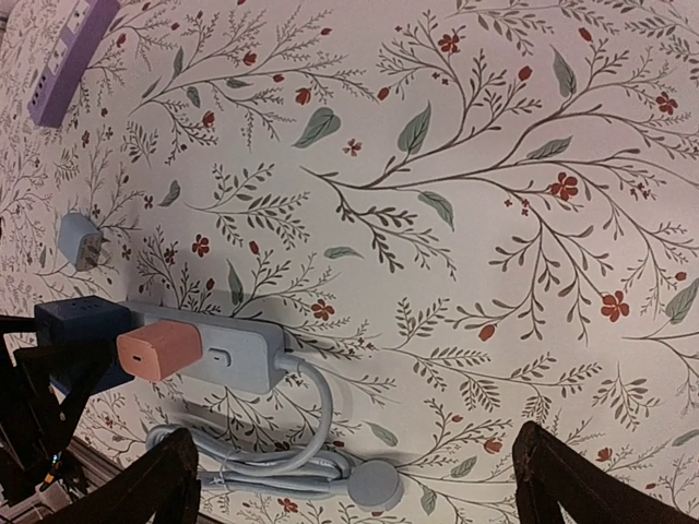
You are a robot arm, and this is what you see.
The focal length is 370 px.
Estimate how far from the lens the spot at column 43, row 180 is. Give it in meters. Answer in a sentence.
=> The z-distance from the camera to the spot at column 43, row 180 is 0.336 m.
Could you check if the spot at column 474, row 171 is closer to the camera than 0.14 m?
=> no
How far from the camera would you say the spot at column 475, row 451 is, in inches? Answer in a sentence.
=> Measured from the camera, the spot at column 475, row 451 is 8.4 in away.
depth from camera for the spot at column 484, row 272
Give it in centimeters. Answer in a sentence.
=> The range from the camera to the spot at column 484, row 272 is 20.1 cm.
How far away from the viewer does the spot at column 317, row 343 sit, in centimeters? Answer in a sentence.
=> The camera sees the spot at column 317, row 343 at a depth of 23.9 cm.
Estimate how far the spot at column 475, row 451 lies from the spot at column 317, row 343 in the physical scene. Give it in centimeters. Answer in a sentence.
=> The actual distance between the spot at column 317, row 343 and the spot at column 475, row 451 is close to 12.8 cm.
